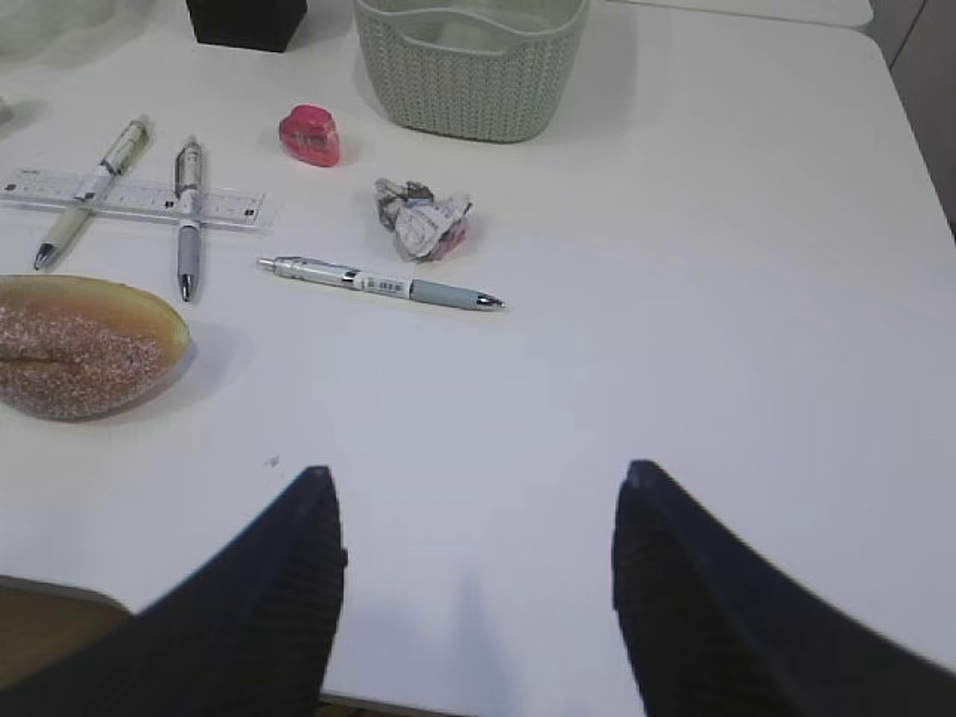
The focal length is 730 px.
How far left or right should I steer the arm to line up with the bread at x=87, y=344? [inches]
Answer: left by 6.8 inches
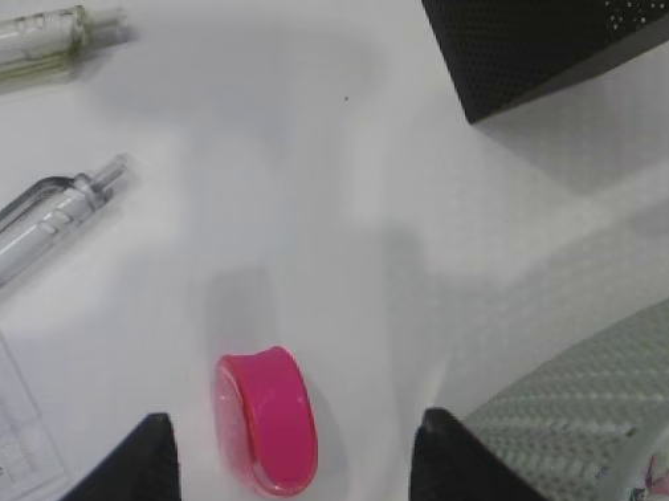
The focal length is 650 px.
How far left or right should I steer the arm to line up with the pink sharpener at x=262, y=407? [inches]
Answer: left by 0.3 inches
